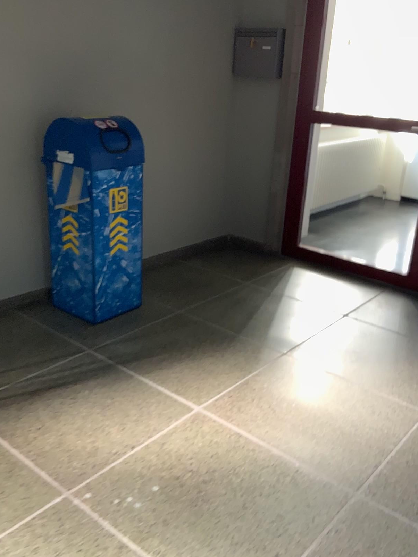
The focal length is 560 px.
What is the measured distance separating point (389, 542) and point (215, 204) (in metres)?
3.08

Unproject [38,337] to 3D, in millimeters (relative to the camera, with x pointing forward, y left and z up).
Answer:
(2893, 885, -305)

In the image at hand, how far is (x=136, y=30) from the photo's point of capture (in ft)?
11.1

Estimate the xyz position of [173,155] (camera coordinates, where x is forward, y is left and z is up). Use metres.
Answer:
(3.93, 0.25, 0.87)

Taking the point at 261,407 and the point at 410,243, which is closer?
the point at 261,407

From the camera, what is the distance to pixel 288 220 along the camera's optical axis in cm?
426

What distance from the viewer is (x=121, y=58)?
132 inches

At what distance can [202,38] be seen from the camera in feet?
12.6

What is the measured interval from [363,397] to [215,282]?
1.47m

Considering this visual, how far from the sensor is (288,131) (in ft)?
13.3

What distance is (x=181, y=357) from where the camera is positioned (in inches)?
110

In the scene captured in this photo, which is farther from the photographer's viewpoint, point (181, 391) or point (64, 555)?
point (181, 391)

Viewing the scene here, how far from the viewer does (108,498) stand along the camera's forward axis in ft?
6.14

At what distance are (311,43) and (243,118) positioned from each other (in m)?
0.71

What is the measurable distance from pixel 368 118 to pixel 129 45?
5.38 feet

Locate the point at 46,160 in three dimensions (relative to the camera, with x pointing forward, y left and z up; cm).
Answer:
(296, 87, 63)

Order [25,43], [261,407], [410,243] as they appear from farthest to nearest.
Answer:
[410,243] > [25,43] > [261,407]

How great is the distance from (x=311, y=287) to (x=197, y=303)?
84cm

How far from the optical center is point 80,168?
9.13 feet

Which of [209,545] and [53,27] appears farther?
[53,27]

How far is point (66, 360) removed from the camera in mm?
2692

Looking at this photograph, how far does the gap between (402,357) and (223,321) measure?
3.21 ft

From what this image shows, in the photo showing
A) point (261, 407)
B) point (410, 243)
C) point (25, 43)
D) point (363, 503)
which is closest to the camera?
point (363, 503)
